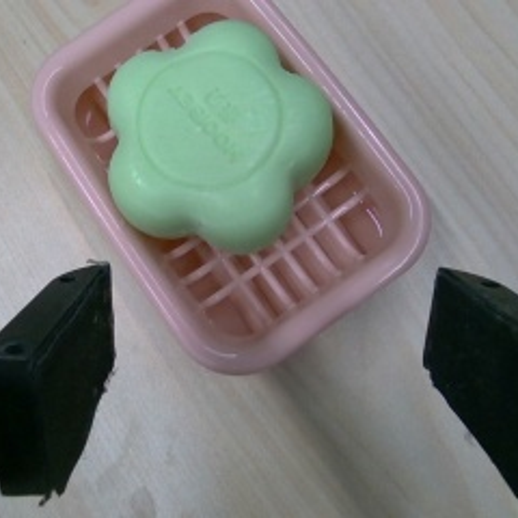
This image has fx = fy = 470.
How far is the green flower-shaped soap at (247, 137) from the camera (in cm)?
12.6
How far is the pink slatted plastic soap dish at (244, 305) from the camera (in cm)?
14.2
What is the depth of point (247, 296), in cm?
15.4
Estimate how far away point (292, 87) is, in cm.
12.3
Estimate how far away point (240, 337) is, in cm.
15.2
